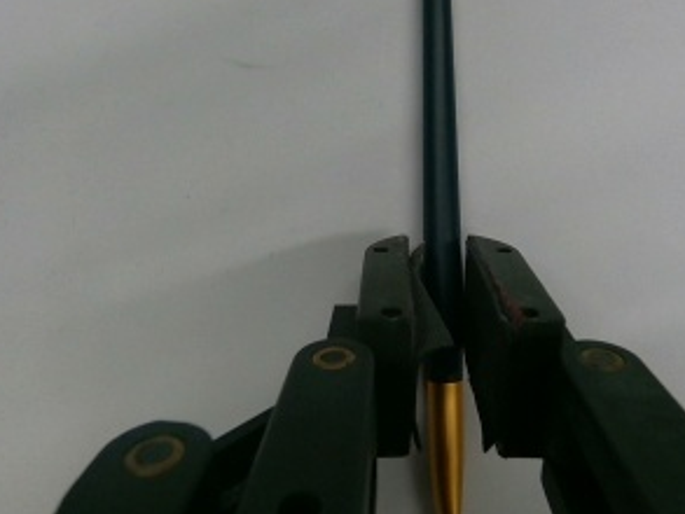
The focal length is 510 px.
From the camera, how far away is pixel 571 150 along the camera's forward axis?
0.10 m

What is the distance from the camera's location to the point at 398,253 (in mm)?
89

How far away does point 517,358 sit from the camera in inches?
2.63

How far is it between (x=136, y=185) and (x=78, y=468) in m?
0.06

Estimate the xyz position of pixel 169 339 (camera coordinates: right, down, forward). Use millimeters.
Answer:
(-37, 18, 113)

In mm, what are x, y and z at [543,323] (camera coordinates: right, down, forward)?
(27, 9, 65)

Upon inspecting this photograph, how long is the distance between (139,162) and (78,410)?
0.180 ft

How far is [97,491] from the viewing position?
0.05m

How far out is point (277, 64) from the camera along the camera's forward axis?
0.364 feet

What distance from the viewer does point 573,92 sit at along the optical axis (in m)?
0.10

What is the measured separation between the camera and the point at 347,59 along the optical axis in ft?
0.36

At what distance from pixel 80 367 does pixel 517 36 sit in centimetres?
11.9

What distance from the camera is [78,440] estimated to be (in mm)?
114

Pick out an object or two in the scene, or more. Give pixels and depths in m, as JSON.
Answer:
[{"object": "thin brush", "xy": [438, 150], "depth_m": 0.105}]

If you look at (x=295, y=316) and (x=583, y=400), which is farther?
(x=295, y=316)

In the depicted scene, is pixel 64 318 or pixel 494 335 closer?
pixel 494 335
